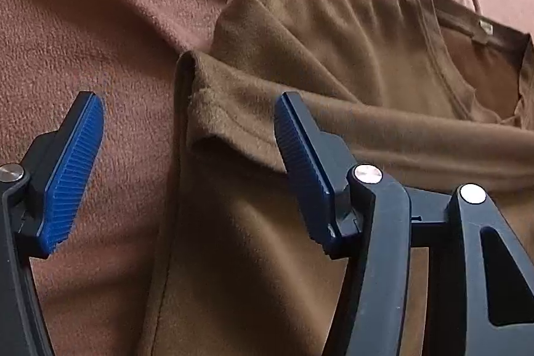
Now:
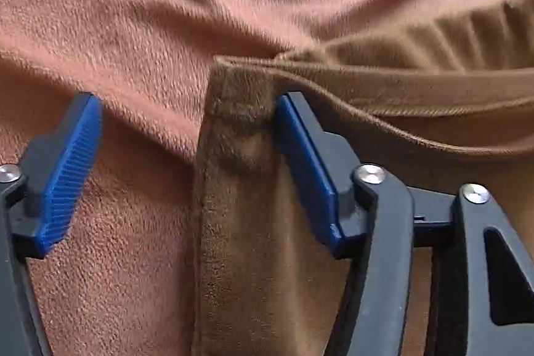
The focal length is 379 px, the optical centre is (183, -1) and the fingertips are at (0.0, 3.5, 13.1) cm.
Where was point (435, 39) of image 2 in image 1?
[344, 5]
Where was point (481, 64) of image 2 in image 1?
[378, 31]
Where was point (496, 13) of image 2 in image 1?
[393, 1]
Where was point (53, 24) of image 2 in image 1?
out of view
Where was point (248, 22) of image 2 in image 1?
out of view
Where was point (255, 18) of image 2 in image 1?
out of view
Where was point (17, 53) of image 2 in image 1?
out of view
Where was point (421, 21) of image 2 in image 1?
out of view
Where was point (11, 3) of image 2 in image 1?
out of view
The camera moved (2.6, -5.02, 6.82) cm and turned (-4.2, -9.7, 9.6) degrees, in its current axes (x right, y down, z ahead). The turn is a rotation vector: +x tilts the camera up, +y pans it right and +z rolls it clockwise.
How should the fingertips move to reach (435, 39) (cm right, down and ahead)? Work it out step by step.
Same point in image 1: (344, 5)
Lens distortion: too large to triangulate
Depth ~ 13.8 cm
Right of the camera ~ 11.0 cm
Down from the camera ~ 1.7 cm
From the fingertips = (right, down, depth) - fingertips = (11.0, 1.7, 13.8) - (0.0, 3.5, 13.1) = (11.0, -1.8, 0.7) cm
Between the fingers? no
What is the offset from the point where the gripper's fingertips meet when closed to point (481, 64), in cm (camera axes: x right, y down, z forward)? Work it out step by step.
Same point in image 1: (378, 31)
Lens distortion: too large to triangulate
Depth ~ 13.9 cm
Right of the camera ~ 14.4 cm
Down from the camera ~ 3.1 cm
From the fingertips = (right, down, depth) - fingertips = (14.4, 3.1, 13.9) - (0.0, 3.5, 13.1) = (14.4, -0.4, 0.8) cm
Between the fingers? no
